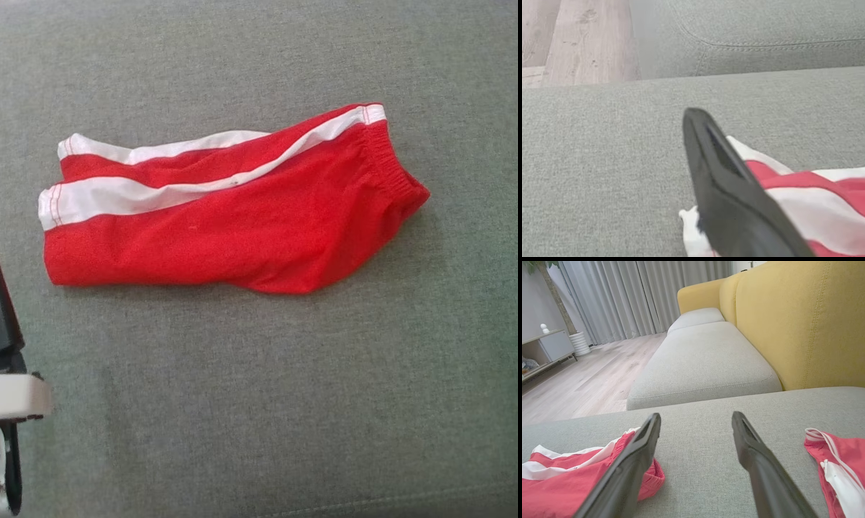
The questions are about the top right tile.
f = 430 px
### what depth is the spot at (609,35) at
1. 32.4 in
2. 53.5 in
2

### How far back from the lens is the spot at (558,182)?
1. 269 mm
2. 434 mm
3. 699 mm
1

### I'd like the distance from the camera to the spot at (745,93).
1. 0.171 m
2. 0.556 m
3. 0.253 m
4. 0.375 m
4

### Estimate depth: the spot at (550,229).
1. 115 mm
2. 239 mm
2

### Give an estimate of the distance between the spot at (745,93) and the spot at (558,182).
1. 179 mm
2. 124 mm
1

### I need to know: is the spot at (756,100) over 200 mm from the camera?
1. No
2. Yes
2

